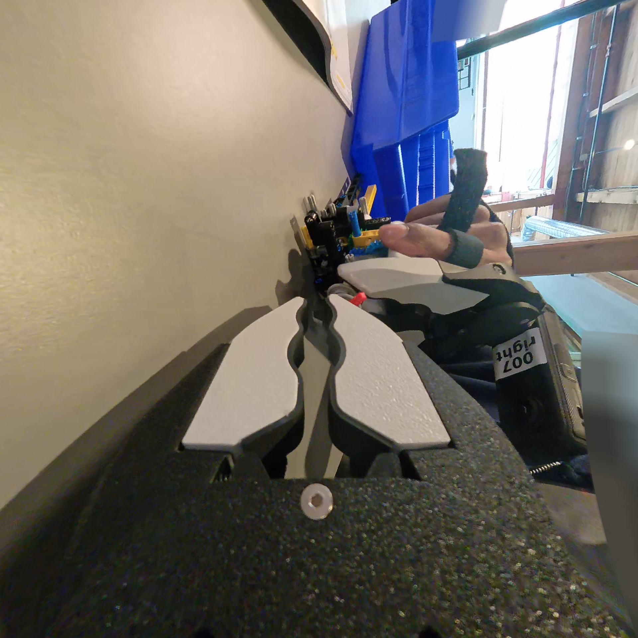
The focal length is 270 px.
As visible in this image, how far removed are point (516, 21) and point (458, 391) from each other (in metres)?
6.412

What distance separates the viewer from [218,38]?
4.58 inches

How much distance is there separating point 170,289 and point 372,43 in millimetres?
445

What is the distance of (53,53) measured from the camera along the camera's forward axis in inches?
2.60

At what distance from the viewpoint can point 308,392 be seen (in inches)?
7.65

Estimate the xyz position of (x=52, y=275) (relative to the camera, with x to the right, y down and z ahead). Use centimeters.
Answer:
(-6.5, -1.1, 6.6)

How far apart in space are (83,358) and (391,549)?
0.276 feet

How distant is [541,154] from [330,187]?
6400 mm

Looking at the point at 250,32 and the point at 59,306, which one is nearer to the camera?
the point at 59,306

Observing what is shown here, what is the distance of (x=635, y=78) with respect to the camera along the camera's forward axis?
342.2cm

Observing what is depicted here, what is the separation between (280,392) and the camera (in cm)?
7.6

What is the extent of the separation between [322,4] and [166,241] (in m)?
0.197

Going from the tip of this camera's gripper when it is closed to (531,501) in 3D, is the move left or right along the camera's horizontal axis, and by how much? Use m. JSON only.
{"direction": "right", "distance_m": 0.043}

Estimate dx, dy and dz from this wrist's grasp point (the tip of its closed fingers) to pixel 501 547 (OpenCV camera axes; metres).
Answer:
(0.031, 0.047, -0.100)

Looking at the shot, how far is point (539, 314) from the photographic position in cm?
18.0

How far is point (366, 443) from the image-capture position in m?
0.068

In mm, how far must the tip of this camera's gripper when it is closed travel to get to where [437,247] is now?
77

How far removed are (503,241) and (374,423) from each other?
0.598 ft

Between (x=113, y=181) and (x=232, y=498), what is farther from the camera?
(x=113, y=181)

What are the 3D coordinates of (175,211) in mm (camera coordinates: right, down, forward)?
(-52, -39, 96)

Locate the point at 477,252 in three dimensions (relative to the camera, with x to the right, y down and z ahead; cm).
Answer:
(9.4, -4.0, 15.9)

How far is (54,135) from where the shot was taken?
66 millimetres

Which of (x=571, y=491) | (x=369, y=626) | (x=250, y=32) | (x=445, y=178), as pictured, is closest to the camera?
(x=369, y=626)

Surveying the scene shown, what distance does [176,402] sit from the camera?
7.3 cm

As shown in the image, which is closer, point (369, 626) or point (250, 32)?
point (369, 626)

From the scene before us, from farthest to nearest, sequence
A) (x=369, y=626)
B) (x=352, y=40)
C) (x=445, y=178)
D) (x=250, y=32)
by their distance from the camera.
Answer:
(x=445, y=178)
(x=352, y=40)
(x=250, y=32)
(x=369, y=626)

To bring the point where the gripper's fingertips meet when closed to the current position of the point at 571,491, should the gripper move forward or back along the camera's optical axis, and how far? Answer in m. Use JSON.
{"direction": "forward", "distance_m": 0.096}
